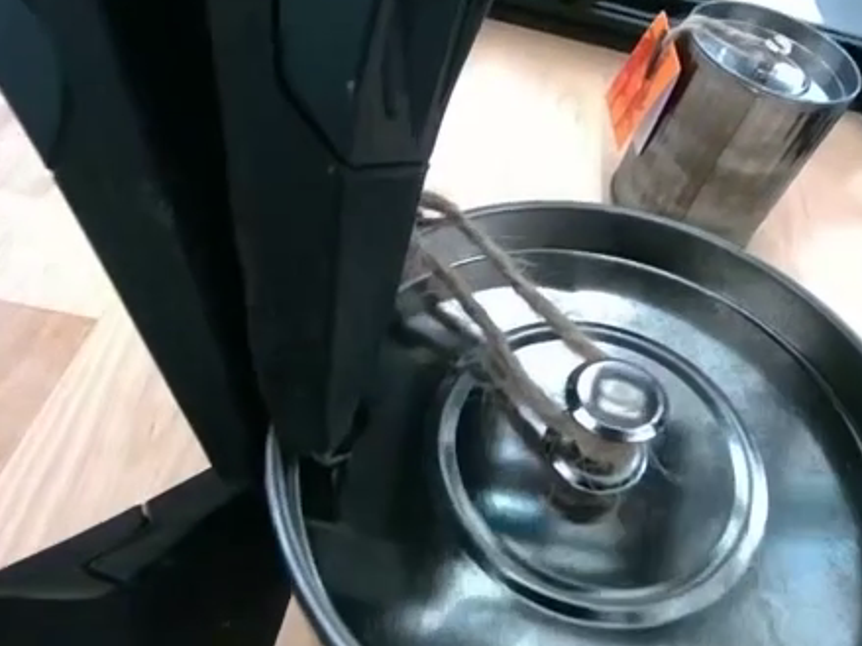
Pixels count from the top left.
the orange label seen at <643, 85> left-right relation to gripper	right
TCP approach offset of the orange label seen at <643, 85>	20.1 cm
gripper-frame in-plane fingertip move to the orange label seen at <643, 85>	right 5.8 cm; up 6.2 cm
